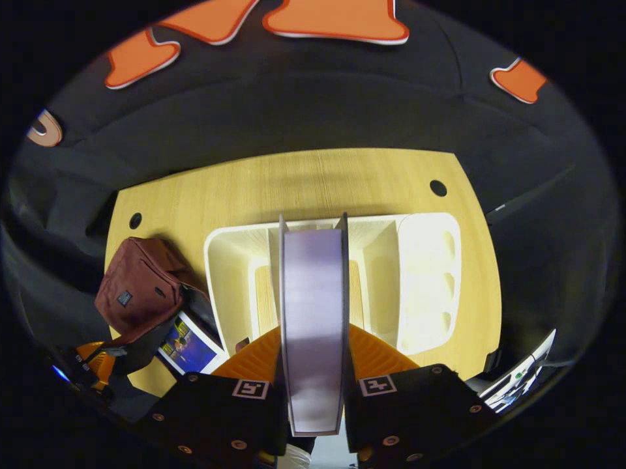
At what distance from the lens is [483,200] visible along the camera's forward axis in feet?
2.050

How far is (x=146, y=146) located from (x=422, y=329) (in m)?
0.605

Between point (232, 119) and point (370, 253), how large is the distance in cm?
37.3

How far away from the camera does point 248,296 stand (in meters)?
0.393

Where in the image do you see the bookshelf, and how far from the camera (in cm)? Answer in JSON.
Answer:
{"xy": [428, 274], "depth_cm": 26.8}

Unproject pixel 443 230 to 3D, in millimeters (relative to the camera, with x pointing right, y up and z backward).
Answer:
(193, 8, -266)

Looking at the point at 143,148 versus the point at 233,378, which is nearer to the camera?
the point at 233,378

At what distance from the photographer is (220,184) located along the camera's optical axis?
0.483 metres

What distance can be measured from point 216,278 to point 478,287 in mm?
590

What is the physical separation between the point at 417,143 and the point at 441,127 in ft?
0.324

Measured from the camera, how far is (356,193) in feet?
1.548

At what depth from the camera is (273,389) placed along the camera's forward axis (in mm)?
59

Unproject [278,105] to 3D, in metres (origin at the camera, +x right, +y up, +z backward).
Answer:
(-0.052, 0.235, -0.271)

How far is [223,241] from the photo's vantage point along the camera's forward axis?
27.3 cm

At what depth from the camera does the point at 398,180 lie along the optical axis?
48.3 centimetres

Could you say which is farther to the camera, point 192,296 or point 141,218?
point 141,218

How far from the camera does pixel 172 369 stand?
0.974ft

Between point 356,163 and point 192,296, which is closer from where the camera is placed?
point 192,296
